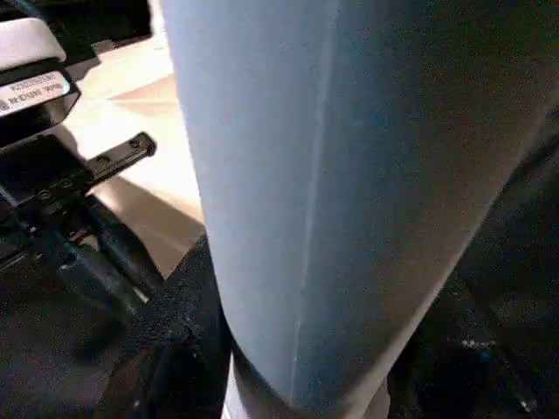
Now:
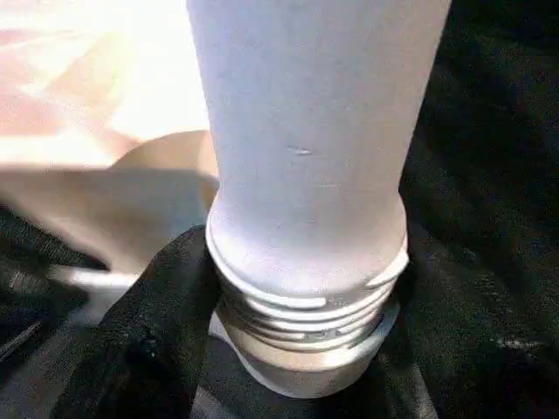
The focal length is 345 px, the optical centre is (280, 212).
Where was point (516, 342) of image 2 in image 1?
on the gripper
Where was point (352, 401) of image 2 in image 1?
out of view
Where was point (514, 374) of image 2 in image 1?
on the gripper
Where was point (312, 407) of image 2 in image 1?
out of view
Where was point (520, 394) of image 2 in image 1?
on the gripper
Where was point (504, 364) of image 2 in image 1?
on the gripper
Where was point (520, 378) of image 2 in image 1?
on the gripper
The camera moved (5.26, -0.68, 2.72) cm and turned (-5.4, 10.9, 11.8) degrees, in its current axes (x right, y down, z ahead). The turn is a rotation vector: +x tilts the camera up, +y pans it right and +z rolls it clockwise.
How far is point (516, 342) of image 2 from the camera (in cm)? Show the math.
Same point in image 1: it moves with the camera, so can't triangulate
Estimated depth: about 5.9 cm
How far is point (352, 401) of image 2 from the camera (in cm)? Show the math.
Same point in image 1: out of view, so can't triangulate
Estimated depth: about 12.4 cm
